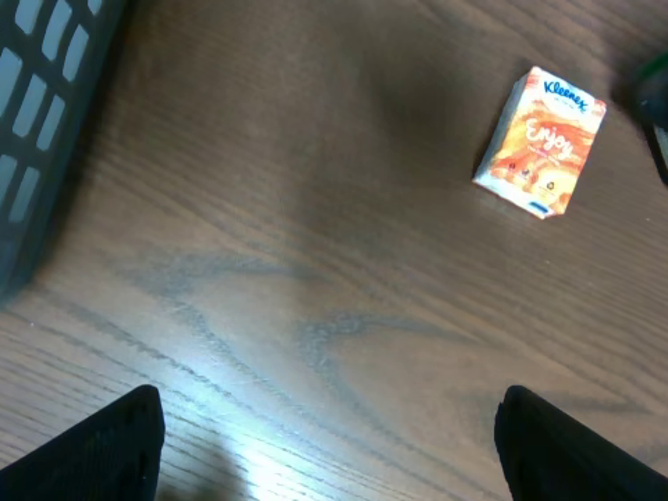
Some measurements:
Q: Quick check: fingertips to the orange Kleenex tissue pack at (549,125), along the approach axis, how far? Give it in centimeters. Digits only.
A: 18.9
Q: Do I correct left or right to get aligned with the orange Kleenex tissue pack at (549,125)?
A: right
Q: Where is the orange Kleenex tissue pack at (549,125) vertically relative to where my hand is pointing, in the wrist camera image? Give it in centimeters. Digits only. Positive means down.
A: -2.4
